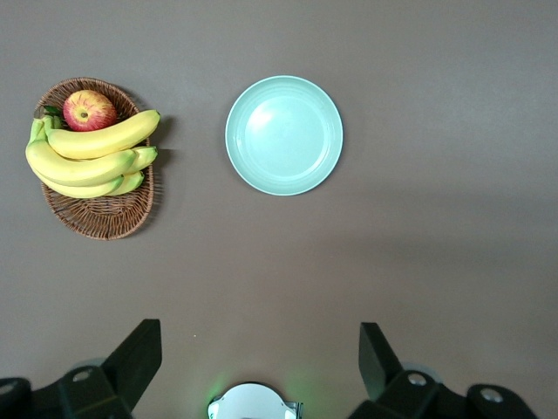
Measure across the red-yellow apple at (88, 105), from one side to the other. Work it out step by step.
Physical size: about 6.1 cm
Edge pixels: (87, 90), (91, 130)
Apparent size = sqrt((91 - 87)^2 + (130 - 90)^2) = 40 px
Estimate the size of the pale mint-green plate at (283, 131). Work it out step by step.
Physical size: about 19.8 cm
Edge pixels: (283, 75), (283, 195)
Apparent size = 195 - 75 = 120 px
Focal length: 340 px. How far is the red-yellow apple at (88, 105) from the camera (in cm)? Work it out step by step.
Distance from the camera = focal length * physical size / apparent size = 340 * 6.1 / 40 = 51.9 cm
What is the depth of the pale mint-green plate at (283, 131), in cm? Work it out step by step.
Distance from the camera = focal length * physical size / apparent size = 340 * 19.8 / 120 = 56.1 cm
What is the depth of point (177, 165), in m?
0.611
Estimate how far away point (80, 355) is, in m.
0.709
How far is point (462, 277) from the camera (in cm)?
63.8
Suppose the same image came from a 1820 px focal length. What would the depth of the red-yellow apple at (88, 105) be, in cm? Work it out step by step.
Distance from the camera = focal length * physical size / apparent size = 1820 * 6.1 / 40 = 277.6 cm
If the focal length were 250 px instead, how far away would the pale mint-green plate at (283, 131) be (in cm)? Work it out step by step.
Distance from the camera = focal length * physical size / apparent size = 250 * 19.8 / 120 = 41.2 cm
